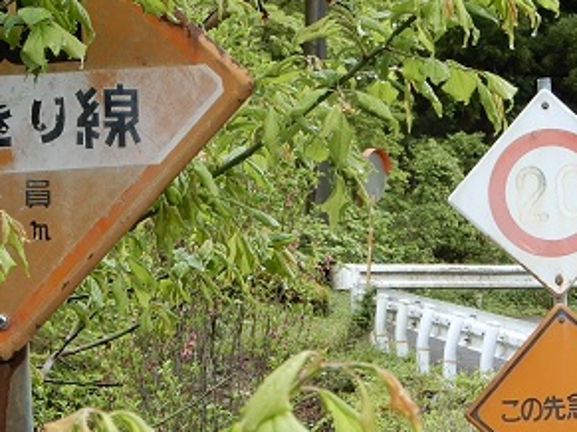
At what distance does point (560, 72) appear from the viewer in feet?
129

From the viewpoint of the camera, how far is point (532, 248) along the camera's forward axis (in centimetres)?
824

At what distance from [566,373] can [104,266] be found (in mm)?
3121

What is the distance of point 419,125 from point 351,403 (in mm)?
37832

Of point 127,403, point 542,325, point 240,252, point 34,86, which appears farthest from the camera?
point 127,403

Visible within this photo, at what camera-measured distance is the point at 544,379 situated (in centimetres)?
792

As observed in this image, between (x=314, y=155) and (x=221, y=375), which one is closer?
(x=314, y=155)

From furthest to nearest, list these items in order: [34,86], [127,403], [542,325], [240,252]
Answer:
1. [127,403]
2. [542,325]
3. [240,252]
4. [34,86]

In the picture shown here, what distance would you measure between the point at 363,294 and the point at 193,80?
73.3ft

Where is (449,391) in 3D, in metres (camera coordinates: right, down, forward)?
(1.34, 1.47, 17.03)

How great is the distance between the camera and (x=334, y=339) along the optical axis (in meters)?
21.0

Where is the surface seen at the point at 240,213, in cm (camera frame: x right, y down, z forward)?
(-12, -1, 535)

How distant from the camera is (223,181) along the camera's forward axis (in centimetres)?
497

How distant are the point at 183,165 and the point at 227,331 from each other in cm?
889

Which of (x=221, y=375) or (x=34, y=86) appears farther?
(x=221, y=375)

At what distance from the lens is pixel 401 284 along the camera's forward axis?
100.0ft

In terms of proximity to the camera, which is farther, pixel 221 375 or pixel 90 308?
pixel 221 375

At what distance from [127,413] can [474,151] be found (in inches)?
1460

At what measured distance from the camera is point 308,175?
324 inches

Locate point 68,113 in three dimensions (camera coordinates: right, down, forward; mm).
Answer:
(-421, -196, 3920)

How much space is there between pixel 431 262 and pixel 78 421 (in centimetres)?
3549

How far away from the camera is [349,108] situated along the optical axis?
4623 millimetres

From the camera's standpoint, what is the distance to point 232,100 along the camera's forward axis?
387 cm
